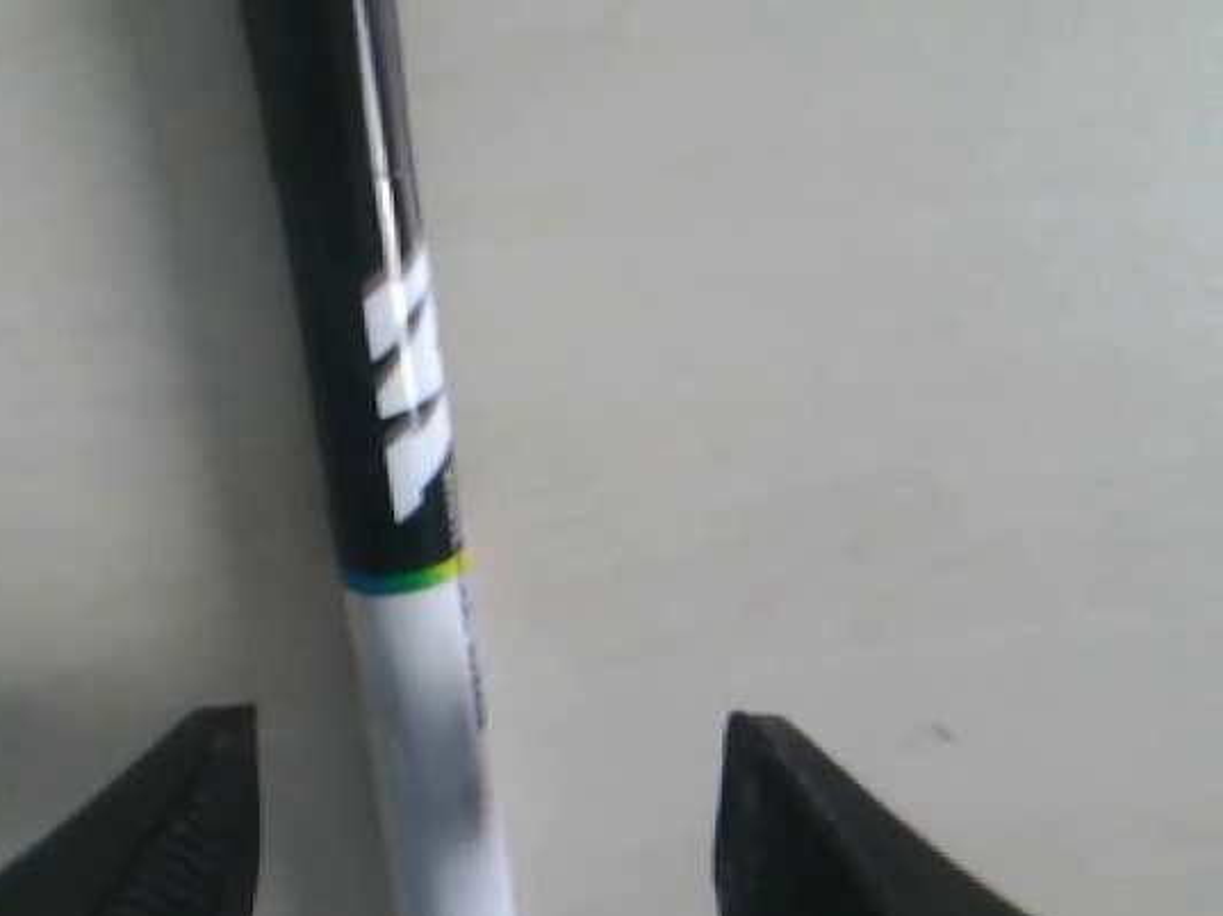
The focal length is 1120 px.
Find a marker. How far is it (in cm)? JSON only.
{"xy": [324, 55], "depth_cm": 11.0}
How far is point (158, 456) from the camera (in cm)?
12.8
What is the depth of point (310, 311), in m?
0.117
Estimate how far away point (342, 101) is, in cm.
11.1
